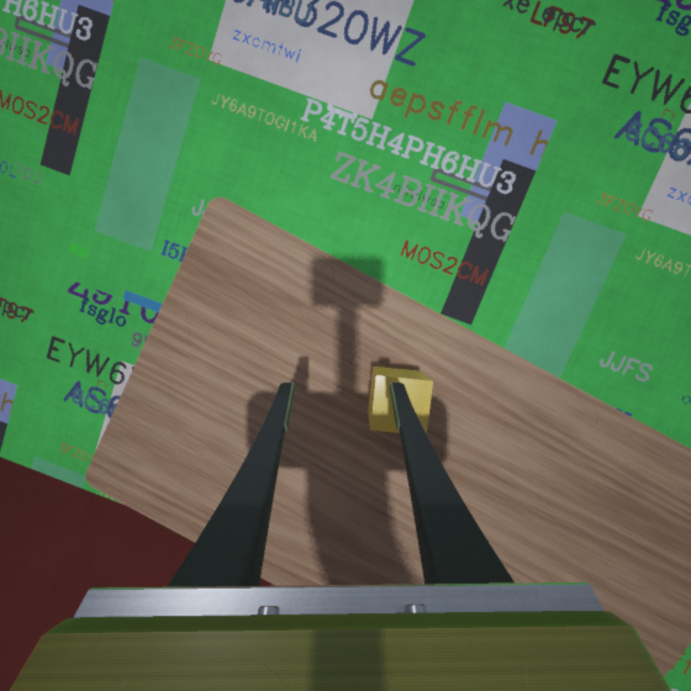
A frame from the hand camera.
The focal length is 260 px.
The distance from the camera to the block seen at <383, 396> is 155 mm.
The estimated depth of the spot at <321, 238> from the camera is 183 mm.
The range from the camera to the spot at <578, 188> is 173 mm.
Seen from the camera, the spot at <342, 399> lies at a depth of 190 mm.
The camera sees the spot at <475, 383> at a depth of 185 mm.
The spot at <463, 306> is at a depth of 182 mm.
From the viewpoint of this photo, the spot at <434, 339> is 184 mm away.
